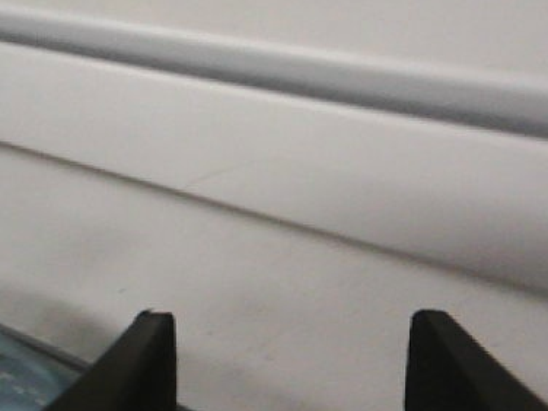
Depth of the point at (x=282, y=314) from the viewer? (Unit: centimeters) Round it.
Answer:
Approximately 46 centimeters.
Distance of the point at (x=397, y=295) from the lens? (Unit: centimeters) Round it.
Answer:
Somewhere near 45 centimeters.
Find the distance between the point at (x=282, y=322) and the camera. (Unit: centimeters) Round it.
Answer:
Depth: 46 centimeters.
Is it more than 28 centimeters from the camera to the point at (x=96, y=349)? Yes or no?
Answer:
yes
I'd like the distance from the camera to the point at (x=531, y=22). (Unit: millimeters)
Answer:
Estimated at 132 millimeters.
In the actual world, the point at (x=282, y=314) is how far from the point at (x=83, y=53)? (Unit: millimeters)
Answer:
That's roughly 313 millimeters.
